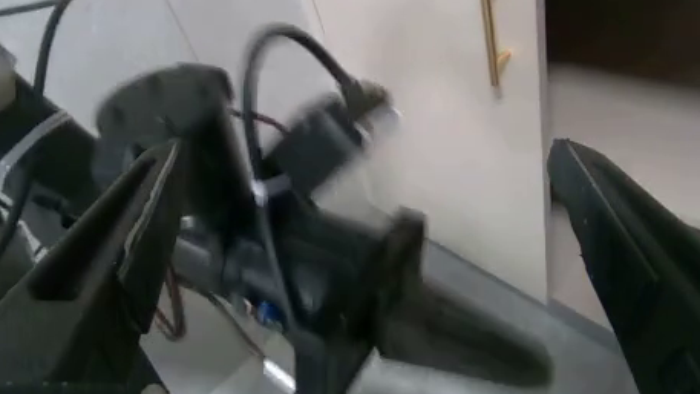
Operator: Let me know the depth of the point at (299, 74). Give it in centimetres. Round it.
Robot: 87 centimetres.
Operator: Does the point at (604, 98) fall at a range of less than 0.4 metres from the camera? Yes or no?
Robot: No.
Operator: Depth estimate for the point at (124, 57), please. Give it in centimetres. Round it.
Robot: 68 centimetres.
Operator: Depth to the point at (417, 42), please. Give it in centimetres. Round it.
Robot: 66 centimetres.
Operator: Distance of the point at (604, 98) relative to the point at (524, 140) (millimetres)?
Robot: 185 millimetres.
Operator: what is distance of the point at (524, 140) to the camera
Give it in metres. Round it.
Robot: 0.65 metres.
